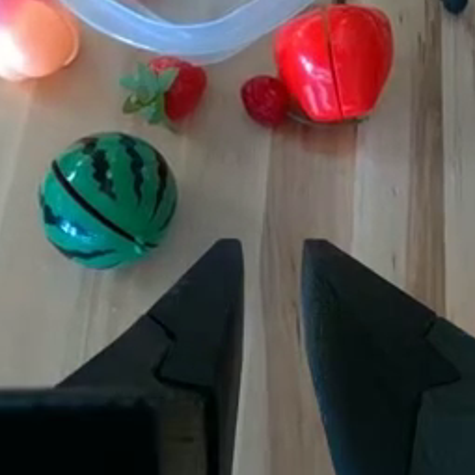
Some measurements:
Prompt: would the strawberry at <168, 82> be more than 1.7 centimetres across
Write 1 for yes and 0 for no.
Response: 1

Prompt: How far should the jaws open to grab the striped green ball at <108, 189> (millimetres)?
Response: 58 millimetres.

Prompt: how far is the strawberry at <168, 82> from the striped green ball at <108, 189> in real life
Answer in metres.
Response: 0.076 metres.

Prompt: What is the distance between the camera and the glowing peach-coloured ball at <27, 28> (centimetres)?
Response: 30.9 centimetres.

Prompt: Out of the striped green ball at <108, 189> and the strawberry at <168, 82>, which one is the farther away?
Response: The strawberry.

